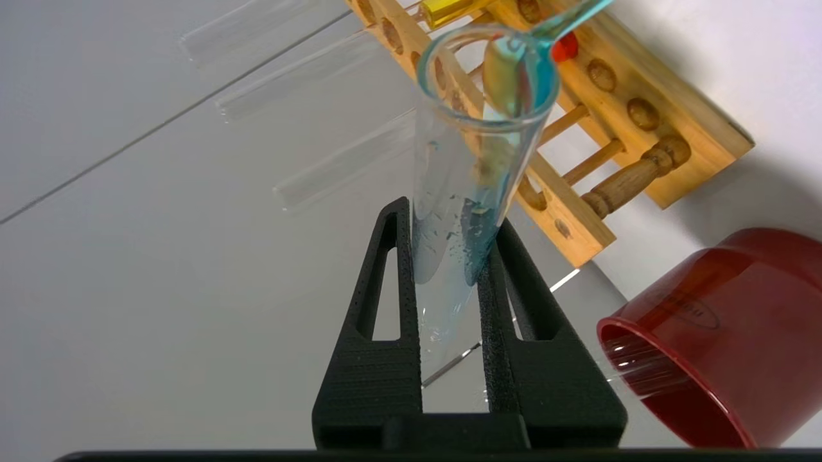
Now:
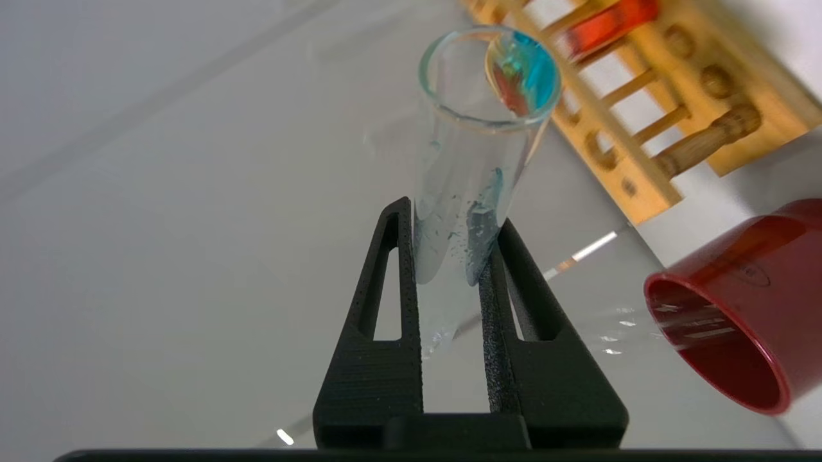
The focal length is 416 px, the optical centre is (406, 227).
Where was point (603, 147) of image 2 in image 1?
[535, 188]
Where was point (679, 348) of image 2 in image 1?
[641, 397]
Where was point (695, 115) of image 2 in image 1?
[628, 147]
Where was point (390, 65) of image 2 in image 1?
[337, 112]
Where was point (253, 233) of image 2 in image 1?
[196, 293]
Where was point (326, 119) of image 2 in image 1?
[273, 170]
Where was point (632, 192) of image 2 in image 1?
[566, 233]
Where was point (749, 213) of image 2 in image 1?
[697, 245]
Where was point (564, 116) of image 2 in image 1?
hidden
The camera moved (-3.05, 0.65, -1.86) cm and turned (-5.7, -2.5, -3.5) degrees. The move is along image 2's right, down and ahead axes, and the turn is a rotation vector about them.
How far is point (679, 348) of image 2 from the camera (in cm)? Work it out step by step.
Same point in image 1: (641, 397)
Lens distortion: small
Corrected for the turn = (641, 397) rotated by (5.7, 2.5, 3.5) degrees = (647, 368)
Shift in x = 647 − 679 = -32 px
Pixels from centre = 647 − 406 = 241 px
Depth = (focal length × move right − pixels from centre × move ahead) / shift = (416 × (-3.05) − 241 × (-1.86)) / (-32) = (-1268.8 − (-448.26)) / (-32) = -820.54 / (-32) = 25.6 cm
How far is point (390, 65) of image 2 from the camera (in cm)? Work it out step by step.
Same point in image 1: (337, 112)
Lens distortion: small
Corrected for the turn = (337, 112) rotated by (5.7, 2.5, 3.5) degrees = (362, 63)
Shift in x = 362 − 390 = -28 px
Pixels from centre = 362 − 406 = -44 px
Depth = (focal length × move right − pixels from centre × move ahead) / shift = (416 × (-3.05) − (-44) × (-1.86)) / (-28) = (-1268.8 − 81.84) / (-28) = -1350.64 / (-28) = 48.2 cm
